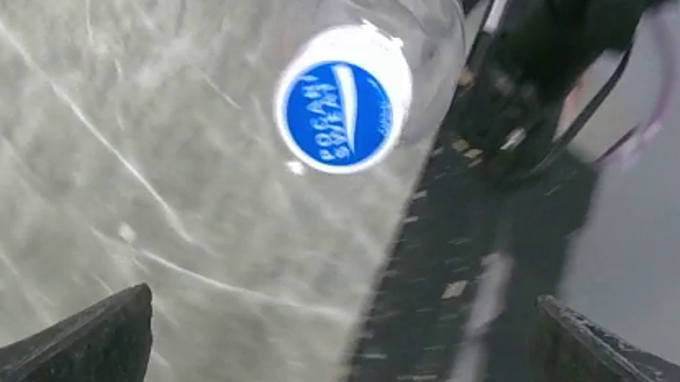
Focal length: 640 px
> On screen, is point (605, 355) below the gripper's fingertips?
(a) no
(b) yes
(b) yes
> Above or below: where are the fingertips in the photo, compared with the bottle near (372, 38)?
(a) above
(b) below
(b) below
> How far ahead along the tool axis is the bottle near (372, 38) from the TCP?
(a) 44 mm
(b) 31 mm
(a) 44 mm
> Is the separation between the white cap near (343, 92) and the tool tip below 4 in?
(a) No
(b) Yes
(b) Yes
